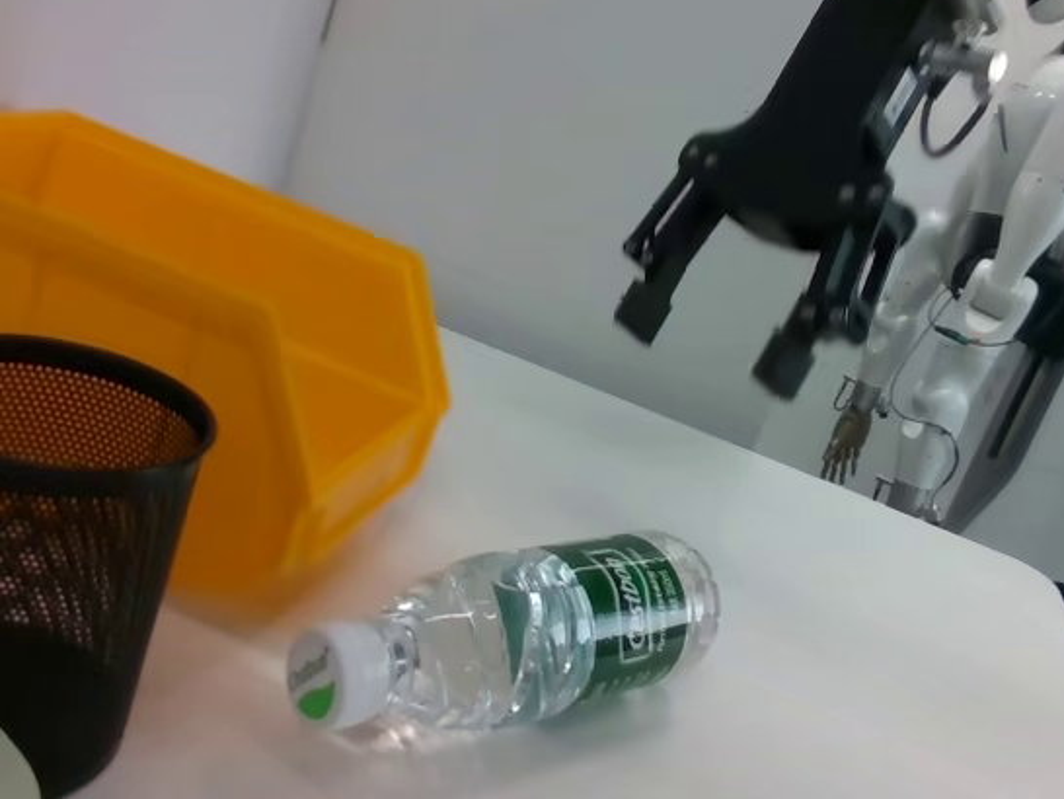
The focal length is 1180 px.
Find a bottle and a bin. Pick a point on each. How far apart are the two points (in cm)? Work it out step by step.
Bottle: at (509, 646), depth: about 39.5 cm
Bin: at (236, 334), depth: about 39.8 cm
Difference across the image: about 13.8 cm
Depth difference = 39.8 - 39.5 = 0.3 cm
Total distance = sqrt(difference across the image^2 + depth difference^2) = sqrt(13.8^2 + 0.3^2) = 13.8 cm
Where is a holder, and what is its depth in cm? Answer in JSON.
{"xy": [78, 568], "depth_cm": 30.4}
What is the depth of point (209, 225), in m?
0.53
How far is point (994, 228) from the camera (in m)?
2.04
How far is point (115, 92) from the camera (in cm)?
61.7
